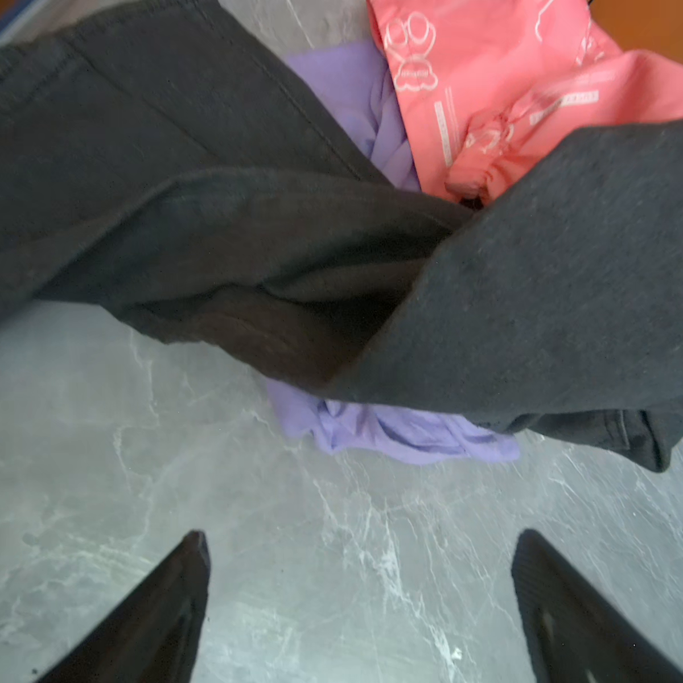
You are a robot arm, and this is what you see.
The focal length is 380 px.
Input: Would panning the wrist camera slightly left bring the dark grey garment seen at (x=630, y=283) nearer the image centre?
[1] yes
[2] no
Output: 2
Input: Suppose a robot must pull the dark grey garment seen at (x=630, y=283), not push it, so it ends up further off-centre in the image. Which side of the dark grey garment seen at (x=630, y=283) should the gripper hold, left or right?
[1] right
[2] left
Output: 1
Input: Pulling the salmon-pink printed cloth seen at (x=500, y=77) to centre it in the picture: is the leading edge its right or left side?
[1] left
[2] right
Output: 1
